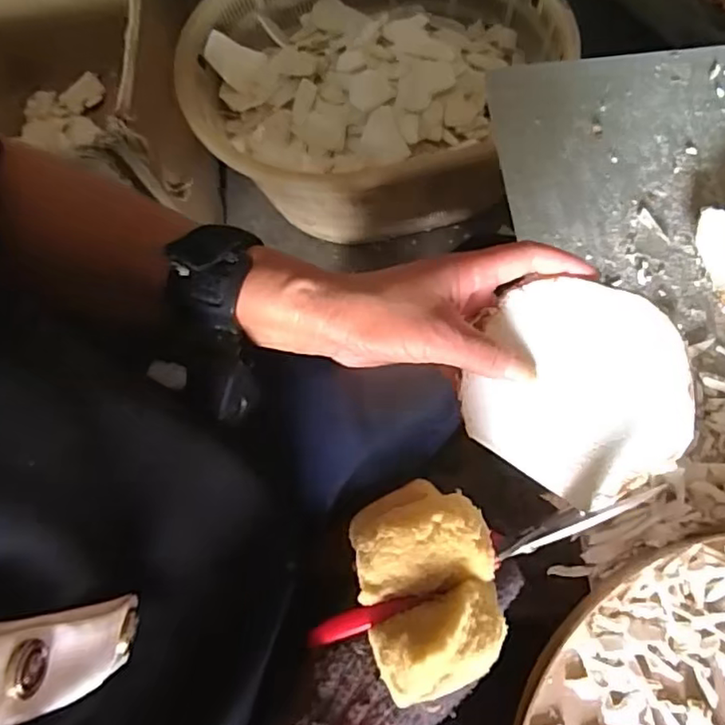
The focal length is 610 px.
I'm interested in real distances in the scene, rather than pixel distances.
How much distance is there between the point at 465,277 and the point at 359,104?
26.08 inches

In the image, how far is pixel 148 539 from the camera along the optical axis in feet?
0.925

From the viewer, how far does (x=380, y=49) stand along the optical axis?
2.883 ft

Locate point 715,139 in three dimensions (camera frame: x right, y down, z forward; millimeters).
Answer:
(302, -191, 460)

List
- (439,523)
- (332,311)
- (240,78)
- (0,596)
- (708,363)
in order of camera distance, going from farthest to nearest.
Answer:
1. (240,78)
2. (708,363)
3. (332,311)
4. (439,523)
5. (0,596)

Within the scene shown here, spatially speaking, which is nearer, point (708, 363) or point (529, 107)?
point (708, 363)

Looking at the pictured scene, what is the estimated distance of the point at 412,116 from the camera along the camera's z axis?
2.758 feet

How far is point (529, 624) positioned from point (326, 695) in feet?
0.660

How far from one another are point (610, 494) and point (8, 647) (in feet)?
0.824

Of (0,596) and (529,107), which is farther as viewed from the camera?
(529,107)

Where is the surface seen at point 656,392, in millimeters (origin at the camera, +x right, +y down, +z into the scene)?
(161, 16, 308)

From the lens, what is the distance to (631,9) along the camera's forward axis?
0.910 metres

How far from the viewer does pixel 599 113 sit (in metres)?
0.484

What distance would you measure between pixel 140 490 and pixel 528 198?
0.363 metres

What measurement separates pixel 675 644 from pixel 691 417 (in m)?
0.148

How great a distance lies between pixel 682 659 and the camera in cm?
34.9

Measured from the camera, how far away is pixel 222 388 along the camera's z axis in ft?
1.069

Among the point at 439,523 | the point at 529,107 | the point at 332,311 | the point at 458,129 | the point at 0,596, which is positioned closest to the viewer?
the point at 0,596

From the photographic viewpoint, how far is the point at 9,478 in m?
0.211

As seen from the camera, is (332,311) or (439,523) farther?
(332,311)

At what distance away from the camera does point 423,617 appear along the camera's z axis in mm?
265

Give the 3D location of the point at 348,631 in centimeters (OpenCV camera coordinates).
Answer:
(-0.2, 11.6, 28.2)

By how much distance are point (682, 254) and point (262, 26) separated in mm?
902
